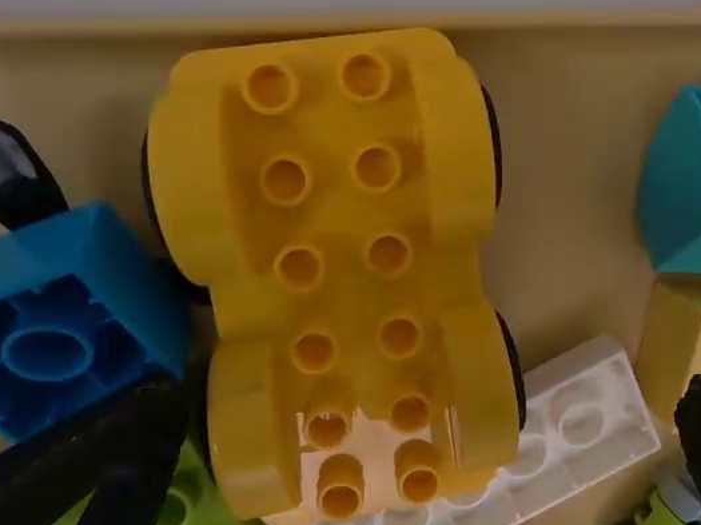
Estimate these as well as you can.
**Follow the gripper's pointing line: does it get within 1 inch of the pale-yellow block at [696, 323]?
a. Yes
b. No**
b. No

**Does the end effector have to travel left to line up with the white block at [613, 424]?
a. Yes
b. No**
b. No

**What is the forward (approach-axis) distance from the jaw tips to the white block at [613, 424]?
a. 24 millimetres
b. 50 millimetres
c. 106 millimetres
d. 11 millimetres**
a. 24 millimetres

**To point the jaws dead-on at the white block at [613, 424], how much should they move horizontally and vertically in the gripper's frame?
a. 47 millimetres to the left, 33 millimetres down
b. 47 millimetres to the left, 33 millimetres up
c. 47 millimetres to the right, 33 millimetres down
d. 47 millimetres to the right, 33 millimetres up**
c. 47 millimetres to the right, 33 millimetres down

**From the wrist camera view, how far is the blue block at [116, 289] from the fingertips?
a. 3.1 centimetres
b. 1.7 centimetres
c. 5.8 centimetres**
c. 5.8 centimetres

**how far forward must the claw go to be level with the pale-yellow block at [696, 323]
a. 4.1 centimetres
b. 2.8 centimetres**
b. 2.8 centimetres

